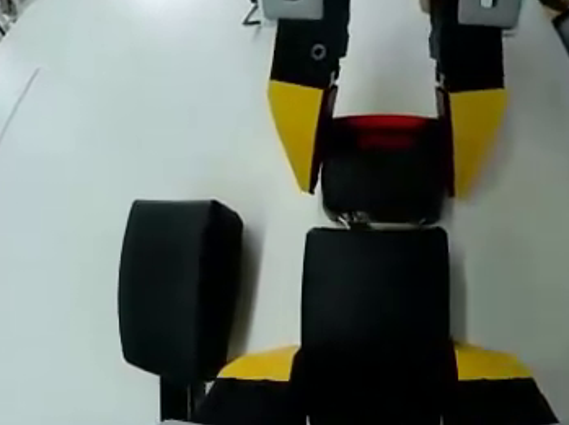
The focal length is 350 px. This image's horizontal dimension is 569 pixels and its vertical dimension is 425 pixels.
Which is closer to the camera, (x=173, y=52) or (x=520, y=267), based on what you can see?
(x=520, y=267)

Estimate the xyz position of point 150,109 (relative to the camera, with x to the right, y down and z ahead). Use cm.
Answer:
(-9.4, -6.6, 21.6)

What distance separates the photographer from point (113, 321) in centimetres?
16.5

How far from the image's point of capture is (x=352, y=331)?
100 millimetres

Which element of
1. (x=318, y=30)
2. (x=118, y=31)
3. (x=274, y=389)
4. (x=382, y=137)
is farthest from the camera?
(x=118, y=31)

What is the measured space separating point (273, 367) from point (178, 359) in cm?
5.0

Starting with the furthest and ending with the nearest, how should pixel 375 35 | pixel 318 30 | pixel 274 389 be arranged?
1. pixel 375 35
2. pixel 318 30
3. pixel 274 389

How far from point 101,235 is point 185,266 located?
0.300 feet

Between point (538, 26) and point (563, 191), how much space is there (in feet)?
0.43

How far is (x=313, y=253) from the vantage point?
11.9 centimetres

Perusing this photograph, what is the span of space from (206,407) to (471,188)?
13.6cm

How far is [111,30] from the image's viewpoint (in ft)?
0.96

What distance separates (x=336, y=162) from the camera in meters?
0.14

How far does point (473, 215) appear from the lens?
0.439 ft

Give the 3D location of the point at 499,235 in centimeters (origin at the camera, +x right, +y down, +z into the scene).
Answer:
(9.1, 1.2, 12.7)

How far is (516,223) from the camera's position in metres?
0.13

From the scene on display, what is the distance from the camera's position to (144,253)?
0.14 meters

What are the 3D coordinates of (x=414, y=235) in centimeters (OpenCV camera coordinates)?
(4.4, 0.8, 11.2)

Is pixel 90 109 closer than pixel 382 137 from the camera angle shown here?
No

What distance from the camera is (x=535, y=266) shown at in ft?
0.38

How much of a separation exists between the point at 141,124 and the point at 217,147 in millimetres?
70

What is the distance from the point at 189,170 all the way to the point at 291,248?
7.5cm

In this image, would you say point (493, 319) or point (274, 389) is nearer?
point (274, 389)
